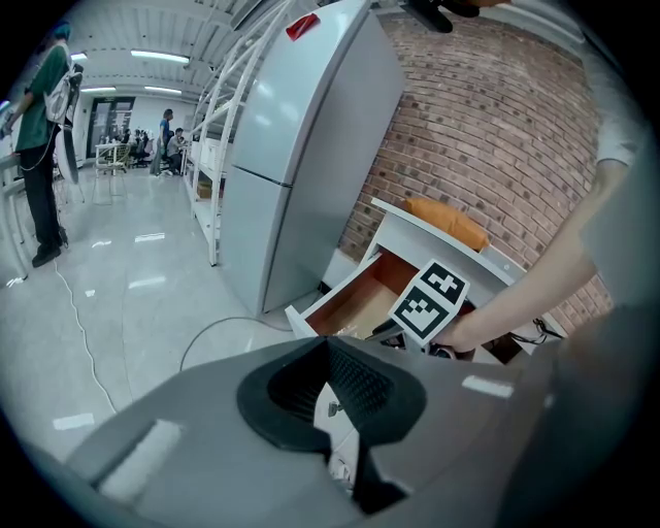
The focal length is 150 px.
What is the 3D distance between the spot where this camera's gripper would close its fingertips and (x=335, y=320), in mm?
263

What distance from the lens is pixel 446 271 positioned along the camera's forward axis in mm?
161

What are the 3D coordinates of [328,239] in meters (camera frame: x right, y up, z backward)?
(0.011, 0.126, -0.875)

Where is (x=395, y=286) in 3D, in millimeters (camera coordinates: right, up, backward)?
(197, -70, -419)

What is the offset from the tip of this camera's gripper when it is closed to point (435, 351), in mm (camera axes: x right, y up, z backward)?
(138, -67, -56)

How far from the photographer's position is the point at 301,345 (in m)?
0.090

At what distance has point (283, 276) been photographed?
2.409 ft

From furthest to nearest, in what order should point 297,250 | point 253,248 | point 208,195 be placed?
point 208,195 > point 297,250 > point 253,248

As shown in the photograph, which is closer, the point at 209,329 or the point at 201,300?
the point at 209,329

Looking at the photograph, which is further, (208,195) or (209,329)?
(208,195)

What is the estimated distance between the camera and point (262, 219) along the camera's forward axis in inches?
20.62

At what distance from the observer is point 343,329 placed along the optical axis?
344mm

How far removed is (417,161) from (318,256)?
2.496ft

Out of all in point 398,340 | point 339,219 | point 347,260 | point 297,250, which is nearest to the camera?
point 398,340

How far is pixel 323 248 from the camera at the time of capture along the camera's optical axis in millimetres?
885

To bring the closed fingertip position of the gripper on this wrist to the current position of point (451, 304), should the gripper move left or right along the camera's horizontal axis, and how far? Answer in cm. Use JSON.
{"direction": "right", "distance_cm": 12.0}

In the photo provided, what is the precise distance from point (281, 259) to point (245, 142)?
1.742ft

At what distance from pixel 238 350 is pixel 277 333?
8.31 inches

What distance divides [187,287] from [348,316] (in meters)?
0.965

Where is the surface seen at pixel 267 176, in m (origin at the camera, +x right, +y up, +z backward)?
(-0.196, 0.284, -0.463)

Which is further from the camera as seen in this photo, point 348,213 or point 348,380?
point 348,213

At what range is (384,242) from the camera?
34.5cm

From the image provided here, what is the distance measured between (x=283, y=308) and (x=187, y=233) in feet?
3.820

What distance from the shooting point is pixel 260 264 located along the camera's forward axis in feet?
1.952

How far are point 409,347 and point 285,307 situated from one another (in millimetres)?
802

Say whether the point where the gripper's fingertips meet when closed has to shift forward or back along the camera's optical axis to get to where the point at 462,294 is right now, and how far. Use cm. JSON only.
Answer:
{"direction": "forward", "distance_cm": 2.5}

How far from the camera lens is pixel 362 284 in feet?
1.351
